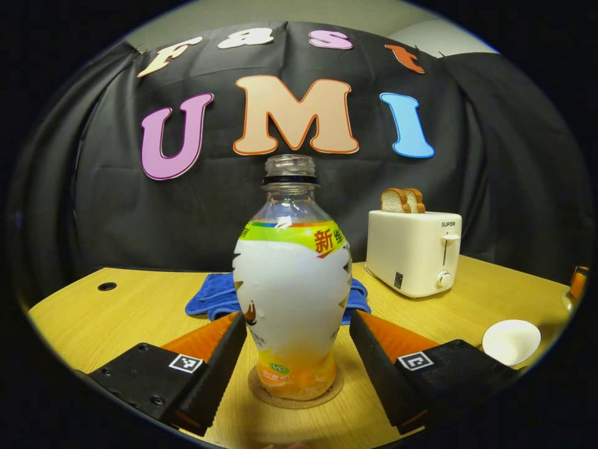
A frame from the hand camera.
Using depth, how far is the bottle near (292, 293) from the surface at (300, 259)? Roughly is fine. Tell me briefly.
Taking depth into account, the bottle near (292, 293) and the surface at (300, 259) are 19 millimeters apart.
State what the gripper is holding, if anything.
Nothing visibly gripped; fingers are open
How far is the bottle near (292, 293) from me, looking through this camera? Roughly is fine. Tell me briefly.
The distance between the lens and the bottle near (292, 293) is 87 millimeters.
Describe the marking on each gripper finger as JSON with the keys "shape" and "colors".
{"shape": "square", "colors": ["black", "white"]}
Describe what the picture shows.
A fisheye view shows an uncapped bottle standing on a wooden table between two gripper fingers, with a blue cloth, a white toaster holding bread and a white cup nearby, and colorful letters reading "Fast UMI" on a black curtain behind.
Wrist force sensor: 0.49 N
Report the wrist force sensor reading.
0.49 N
